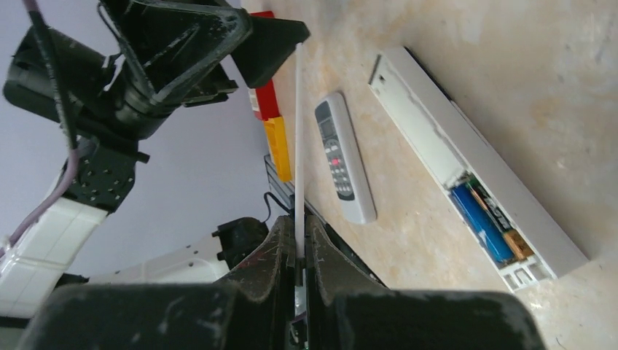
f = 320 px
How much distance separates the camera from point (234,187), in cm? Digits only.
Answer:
77.9
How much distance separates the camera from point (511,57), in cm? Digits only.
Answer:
14.3
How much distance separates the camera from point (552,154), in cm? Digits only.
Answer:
13.7
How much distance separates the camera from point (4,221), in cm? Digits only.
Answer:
62.6
